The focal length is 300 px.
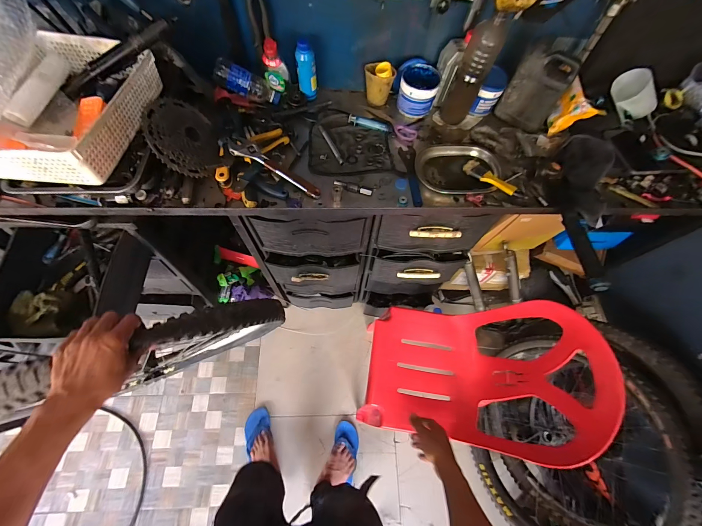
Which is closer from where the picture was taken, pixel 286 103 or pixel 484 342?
pixel 286 103

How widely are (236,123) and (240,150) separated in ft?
0.403

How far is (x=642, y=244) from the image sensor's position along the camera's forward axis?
3.367 feet

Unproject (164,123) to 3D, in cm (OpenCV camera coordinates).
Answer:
(-40.2, -30.1, 64.5)

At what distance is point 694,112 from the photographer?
76.8 centimetres

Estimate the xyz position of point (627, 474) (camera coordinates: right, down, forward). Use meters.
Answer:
(0.937, 0.719, 1.018)

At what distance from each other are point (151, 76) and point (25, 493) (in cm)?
71.7

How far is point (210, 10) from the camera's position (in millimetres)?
667

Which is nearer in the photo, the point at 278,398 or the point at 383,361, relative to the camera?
the point at 383,361

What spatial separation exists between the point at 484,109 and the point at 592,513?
1.370 metres

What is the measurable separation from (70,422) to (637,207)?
1188 mm

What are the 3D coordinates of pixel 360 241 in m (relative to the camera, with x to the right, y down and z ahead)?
(0.027, -0.064, 0.891)

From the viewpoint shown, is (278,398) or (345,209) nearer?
(345,209)

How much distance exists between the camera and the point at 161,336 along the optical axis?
47.9cm

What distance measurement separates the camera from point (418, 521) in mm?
1124

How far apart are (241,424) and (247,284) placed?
1.924 ft

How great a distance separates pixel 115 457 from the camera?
1188 millimetres

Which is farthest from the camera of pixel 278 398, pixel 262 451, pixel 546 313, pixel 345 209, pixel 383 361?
pixel 278 398

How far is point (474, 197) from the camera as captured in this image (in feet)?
2.443

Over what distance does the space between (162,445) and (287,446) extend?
1.649ft

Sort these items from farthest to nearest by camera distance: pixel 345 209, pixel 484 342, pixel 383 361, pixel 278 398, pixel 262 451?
pixel 484 342, pixel 278 398, pixel 262 451, pixel 383 361, pixel 345 209

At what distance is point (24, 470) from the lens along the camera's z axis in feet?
1.055

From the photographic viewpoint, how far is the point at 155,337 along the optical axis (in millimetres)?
472
